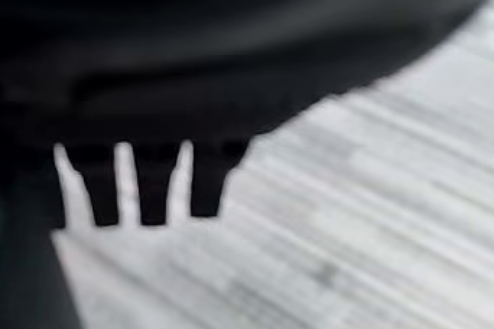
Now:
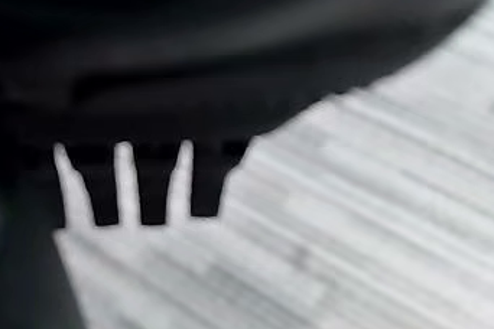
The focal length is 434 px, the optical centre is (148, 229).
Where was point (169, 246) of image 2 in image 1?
[188, 259]
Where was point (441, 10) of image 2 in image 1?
on the gripper
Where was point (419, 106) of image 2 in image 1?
[451, 113]
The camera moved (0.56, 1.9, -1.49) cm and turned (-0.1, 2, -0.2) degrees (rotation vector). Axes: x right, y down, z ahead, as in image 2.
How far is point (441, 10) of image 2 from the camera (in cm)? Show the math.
Same point in image 1: it moves with the camera, so can't triangulate
Depth by eye ~ 5.1 cm
